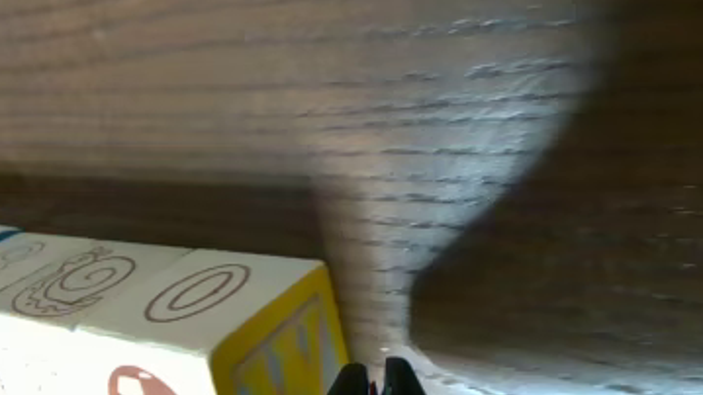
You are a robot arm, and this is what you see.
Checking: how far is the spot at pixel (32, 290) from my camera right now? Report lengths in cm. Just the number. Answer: 11.6
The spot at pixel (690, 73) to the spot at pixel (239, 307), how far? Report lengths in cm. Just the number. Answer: 6.7
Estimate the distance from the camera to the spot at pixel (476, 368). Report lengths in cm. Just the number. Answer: 9.8
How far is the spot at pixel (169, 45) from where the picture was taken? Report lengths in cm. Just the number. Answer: 10.7
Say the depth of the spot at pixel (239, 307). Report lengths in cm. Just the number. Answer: 9.5
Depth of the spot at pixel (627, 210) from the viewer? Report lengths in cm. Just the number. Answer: 7.7
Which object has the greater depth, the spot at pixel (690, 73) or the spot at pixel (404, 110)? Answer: spot at pixel (404, 110)
